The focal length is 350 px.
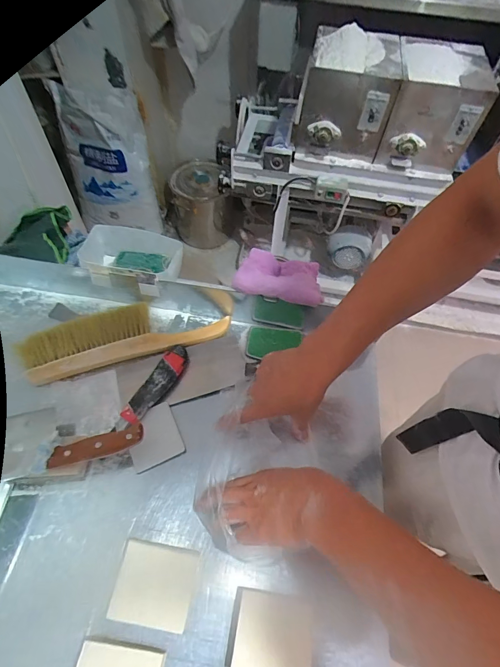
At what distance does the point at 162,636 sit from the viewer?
0.417 m

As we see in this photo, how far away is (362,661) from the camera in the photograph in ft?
1.369

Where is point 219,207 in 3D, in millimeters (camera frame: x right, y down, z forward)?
(-155, -639, 1790)

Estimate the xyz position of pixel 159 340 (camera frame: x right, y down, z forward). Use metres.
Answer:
(-0.154, 0.012, 0.600)

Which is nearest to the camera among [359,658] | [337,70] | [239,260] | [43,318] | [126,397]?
[359,658]

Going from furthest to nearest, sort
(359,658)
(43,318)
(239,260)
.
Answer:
(239,260) > (43,318) > (359,658)

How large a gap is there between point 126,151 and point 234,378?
126.0 centimetres

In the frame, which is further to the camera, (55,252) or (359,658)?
(55,252)

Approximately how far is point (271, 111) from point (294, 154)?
341mm

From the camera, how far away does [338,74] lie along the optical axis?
0.977 m

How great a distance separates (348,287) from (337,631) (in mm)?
1501

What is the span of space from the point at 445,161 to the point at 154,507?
1295 millimetres

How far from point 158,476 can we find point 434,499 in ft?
1.227

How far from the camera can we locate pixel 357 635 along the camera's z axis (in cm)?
43.0

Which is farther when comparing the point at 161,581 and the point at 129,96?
the point at 129,96

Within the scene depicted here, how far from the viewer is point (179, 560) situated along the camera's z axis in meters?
0.452

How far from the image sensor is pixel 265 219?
2.014 m

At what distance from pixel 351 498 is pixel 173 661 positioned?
0.288 m

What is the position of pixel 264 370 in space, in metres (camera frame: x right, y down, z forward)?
(0.021, 0.051, 0.486)

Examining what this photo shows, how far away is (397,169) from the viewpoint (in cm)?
119.4

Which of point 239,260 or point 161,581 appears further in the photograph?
point 239,260

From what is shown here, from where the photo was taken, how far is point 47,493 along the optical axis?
1.595 feet

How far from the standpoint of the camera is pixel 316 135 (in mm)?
1125
